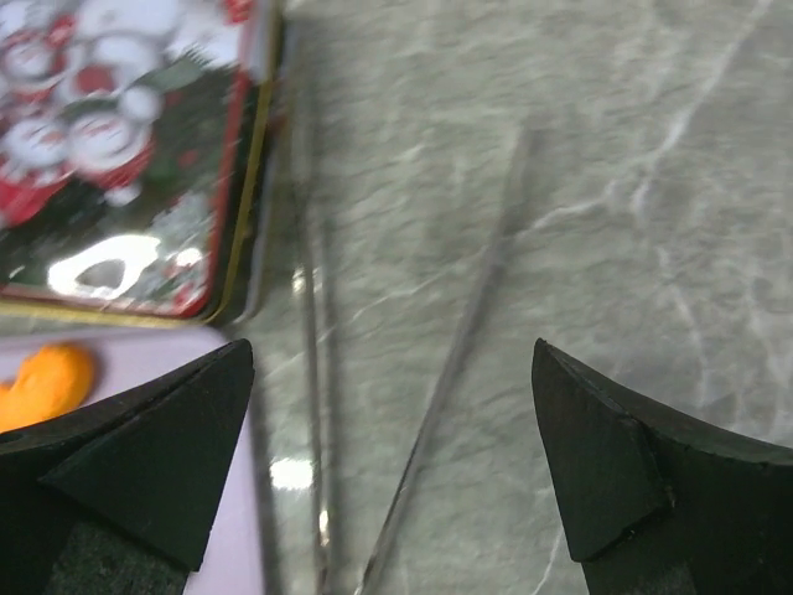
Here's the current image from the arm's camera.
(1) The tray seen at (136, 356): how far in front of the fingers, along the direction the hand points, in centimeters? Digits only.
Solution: 6
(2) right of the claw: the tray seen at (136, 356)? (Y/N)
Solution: N
